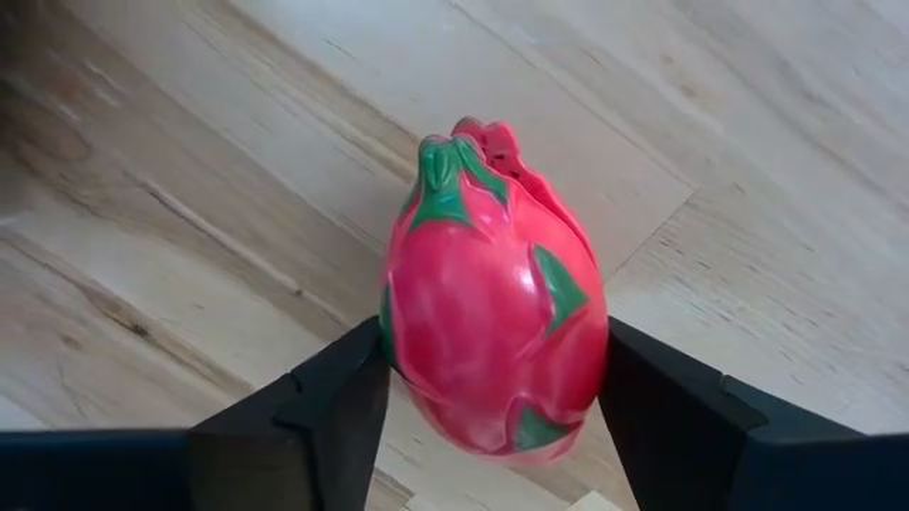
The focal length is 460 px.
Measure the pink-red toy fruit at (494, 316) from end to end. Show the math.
True size ≈ 6.2 cm
Endpoints: (476, 453), (518, 146)
Size in pixels = sqrt((518 - 476)^2 + (453 - 146)^2) = 310 px
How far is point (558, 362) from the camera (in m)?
0.085
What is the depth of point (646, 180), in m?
0.108
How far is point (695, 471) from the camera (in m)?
0.068
